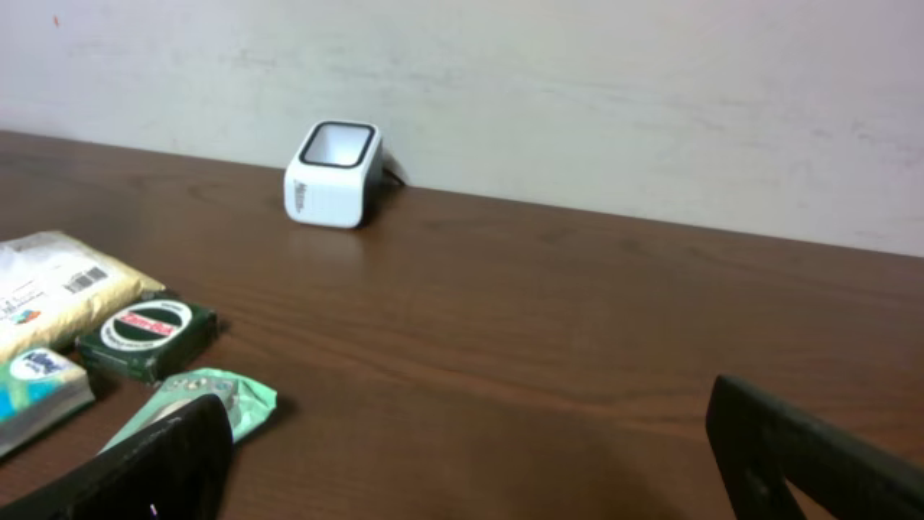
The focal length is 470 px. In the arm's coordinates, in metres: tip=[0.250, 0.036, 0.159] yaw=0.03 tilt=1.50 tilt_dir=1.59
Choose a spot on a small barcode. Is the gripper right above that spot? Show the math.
Small barcode: pixel (94, 275)
Where the gripper would land: below the picture
Offset right in the picture ≈ -0.267 m
Offset up in the picture ≈ 0.233 m
Picture right, in the arm's axes = (cos(yaw), sin(yaw)) = (cos(0.03), sin(0.03)) = (1.000, 0.030)
Picture up, in the arm's axes = (-sin(yaw), cos(yaw)) = (-0.030, 1.000)
Move = offset right · picture right + offset up · picture up = -0.267 · (1.000, 0.030) + 0.233 · (-0.030, 1.000) = (-0.274, 0.225) m
New position = tip + move = (0.250, 0.036) + (-0.274, 0.225) = (-0.024, 0.261) m
Distance to move = √((-0.274)² + 0.225²) = 0.355 m
Lined up (within 0.02 m)? 0.355 ≥ 0.02, so no
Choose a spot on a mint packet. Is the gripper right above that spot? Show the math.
Mint packet: pixel (249, 397)
Where the gripper would land: below the picture
Offset right in the picture ≈ -0.117 m
Offset up in the picture ≈ 0.139 m
Picture right, in the arm's axes = (cos(yaw), sin(yaw)) = (cos(0.03), sin(0.03)) = (1.000, 0.030)
Picture up, in the arm's axes = (-sin(yaw), cos(yaw)) = (-0.030, 1.000)
Move = offset right · picture right + offset up · picture up = -0.117 · (1.000, 0.030) + 0.139 · (-0.030, 1.000) = (-0.121, 0.135) m
New position = tip + move = (0.250, 0.036) + (-0.121, 0.135) = (0.129, 0.171) m
Distance to move = √((-0.121)² + 0.135²) = 0.181 m
Lined up (within 0.02 m)? 0.181 ≥ 0.02, so no
